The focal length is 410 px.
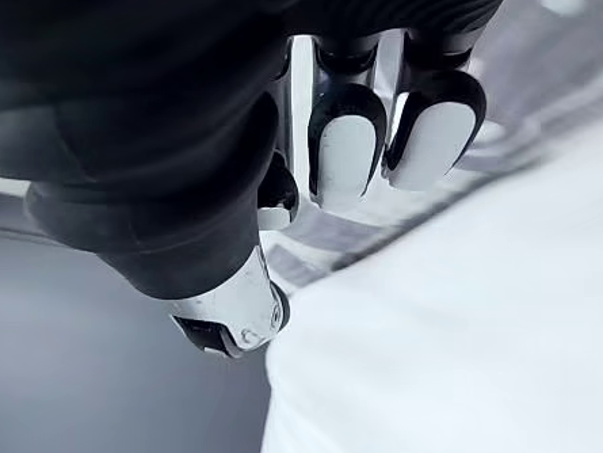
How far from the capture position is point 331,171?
0.11 m

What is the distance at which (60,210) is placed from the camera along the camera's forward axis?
69 mm

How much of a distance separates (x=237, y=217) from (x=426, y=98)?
2.00 inches

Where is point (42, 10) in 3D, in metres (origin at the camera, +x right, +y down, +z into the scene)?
(-0.026, -0.022, 0.041)

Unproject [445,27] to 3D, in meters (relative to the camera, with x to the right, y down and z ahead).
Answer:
(0.027, -0.037, 0.081)

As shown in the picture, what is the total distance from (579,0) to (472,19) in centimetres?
10.7

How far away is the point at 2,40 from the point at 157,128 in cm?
2.0

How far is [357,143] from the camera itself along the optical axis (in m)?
0.10

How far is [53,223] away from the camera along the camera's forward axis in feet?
0.25

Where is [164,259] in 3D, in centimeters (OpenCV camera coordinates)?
(-2.7, 0.7, 7.9)

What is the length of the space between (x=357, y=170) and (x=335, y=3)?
4.8 cm

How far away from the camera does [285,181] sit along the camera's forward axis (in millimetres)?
110

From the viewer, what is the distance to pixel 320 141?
101 mm

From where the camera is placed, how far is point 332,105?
0.10m

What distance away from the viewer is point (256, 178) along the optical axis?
79mm

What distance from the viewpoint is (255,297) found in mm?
111
